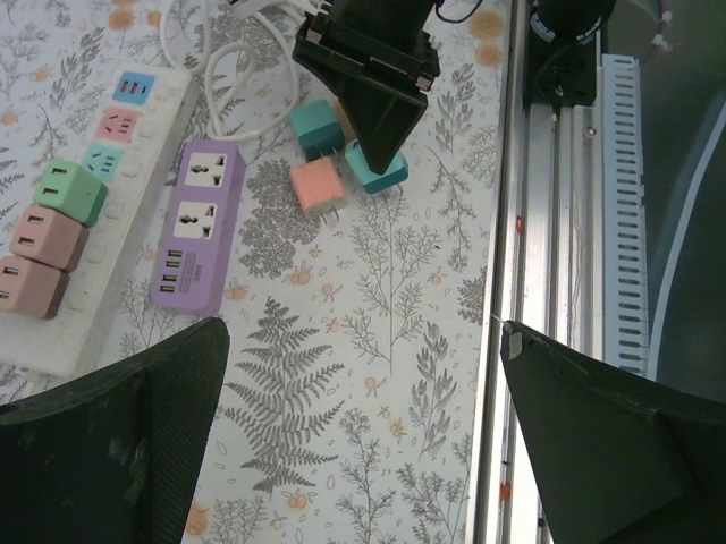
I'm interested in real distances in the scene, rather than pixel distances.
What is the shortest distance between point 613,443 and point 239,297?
1.151 feet

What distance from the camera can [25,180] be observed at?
1.427 ft

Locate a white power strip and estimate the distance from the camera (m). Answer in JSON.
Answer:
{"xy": [79, 329], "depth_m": 0.360}

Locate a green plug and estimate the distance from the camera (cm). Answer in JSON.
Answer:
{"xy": [68, 190], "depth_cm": 34.8}

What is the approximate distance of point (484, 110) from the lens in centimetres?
44.6

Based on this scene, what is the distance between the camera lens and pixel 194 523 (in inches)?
13.59

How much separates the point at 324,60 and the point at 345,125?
14.3 cm

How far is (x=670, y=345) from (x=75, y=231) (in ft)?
1.676

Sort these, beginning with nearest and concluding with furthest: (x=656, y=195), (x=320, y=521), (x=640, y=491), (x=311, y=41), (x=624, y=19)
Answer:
(x=640, y=491) < (x=311, y=41) < (x=320, y=521) < (x=656, y=195) < (x=624, y=19)

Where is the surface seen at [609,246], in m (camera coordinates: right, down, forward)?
(0.229, -0.024, 0.403)

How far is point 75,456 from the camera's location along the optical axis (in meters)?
0.072

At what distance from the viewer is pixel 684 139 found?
0.432m

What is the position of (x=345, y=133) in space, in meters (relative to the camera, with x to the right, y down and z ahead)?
(-0.013, -0.139, 0.440)

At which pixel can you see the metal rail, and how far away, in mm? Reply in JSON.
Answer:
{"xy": [545, 283], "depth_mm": 395}

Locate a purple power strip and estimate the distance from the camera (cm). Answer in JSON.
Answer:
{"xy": [199, 227], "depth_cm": 38.4}

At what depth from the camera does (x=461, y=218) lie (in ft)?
1.357

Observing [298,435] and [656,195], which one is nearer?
[298,435]

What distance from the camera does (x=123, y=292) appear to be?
399 mm

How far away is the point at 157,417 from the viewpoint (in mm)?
100

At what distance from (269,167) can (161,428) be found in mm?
361
